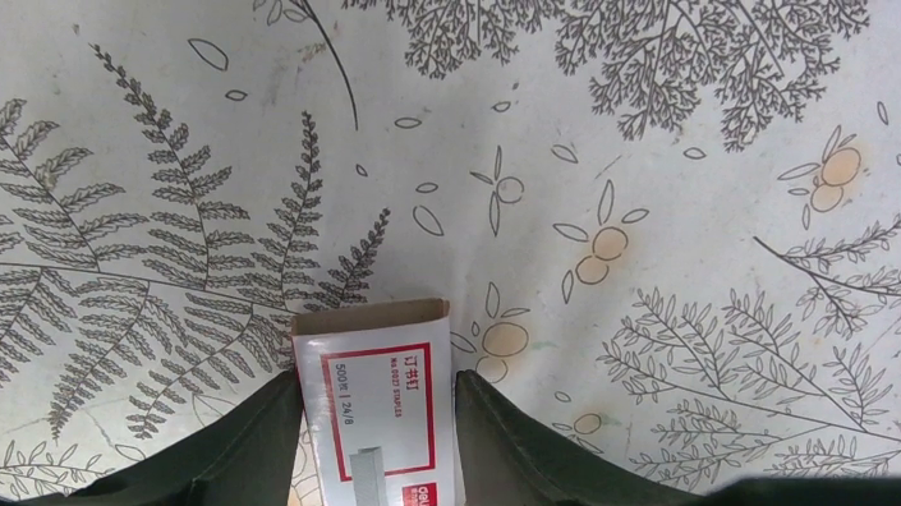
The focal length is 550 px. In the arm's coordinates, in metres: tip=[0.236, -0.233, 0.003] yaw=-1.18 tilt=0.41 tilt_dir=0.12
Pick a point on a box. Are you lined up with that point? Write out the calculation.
Box: pixel (371, 350)
Going straight down, the gripper lands at: (379, 381)
Gap right in the image: about -0.002 m
Gap up in the image: about 0.014 m
Image right, in the arm's axes = (cos(yaw), sin(yaw)) = (cos(-1.18), sin(-1.18)) = (0.381, -0.925)
Image up, in the arm's axes = (-sin(yaw), cos(yaw)) = (0.925, 0.381)
Move = gap right * image right + gap up * image up = -0.002 * (0.381, -0.925) + 0.014 * (0.925, 0.381) = (0.012, 0.007) m
Goal = tip + move = (0.236, -0.233) + (0.012, 0.007) = (0.248, -0.226) m
Length of the move = sqrt(0.012^2 + 0.007^2) = 0.014 m
Lined up (within 0.02 m)? 0.014 < 0.02, so yes
